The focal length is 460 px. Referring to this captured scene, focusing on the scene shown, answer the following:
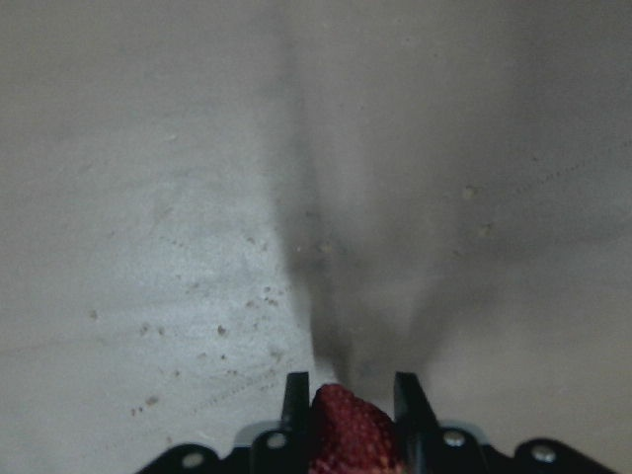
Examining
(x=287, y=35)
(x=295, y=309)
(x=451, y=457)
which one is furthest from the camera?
(x=295, y=309)

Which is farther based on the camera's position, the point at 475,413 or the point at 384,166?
the point at 475,413

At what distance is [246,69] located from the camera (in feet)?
0.466

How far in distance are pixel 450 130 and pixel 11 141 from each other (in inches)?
5.65

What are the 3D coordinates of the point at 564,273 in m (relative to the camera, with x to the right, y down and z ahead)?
(0.084, 0.012, 0.156)

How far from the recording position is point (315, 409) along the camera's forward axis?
0.145 metres

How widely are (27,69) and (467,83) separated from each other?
0.454ft

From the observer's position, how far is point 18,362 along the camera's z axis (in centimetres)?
17.2

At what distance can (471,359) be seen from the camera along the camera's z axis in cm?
16.5

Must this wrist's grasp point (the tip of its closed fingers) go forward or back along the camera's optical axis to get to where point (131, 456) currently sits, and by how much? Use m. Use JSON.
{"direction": "forward", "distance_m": 0.020}

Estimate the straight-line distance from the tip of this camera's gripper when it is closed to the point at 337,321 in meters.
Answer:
0.029

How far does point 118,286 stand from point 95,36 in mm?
83

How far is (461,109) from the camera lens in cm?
14.3

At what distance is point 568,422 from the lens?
0.560 ft

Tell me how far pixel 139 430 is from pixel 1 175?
0.346ft

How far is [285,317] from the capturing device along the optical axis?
0.536 feet

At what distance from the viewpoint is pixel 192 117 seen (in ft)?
0.481

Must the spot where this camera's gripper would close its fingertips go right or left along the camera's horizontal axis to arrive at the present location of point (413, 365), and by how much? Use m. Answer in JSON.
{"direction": "right", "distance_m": 0.023}

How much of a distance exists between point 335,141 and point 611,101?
0.086 meters

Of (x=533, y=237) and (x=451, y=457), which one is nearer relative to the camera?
(x=451, y=457)

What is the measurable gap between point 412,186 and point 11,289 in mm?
147

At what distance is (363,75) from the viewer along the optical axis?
5.56 inches

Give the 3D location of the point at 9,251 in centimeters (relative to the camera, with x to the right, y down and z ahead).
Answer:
(-10.9, 0.5, 16.1)

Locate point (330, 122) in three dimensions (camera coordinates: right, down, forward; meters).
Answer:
(0.004, -0.037, 0.145)

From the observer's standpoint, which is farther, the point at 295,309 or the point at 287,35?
the point at 295,309

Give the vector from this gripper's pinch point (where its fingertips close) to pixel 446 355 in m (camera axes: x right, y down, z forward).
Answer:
(0.034, -0.015, 0.005)

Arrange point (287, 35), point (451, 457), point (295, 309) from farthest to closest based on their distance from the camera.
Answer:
point (295, 309)
point (287, 35)
point (451, 457)
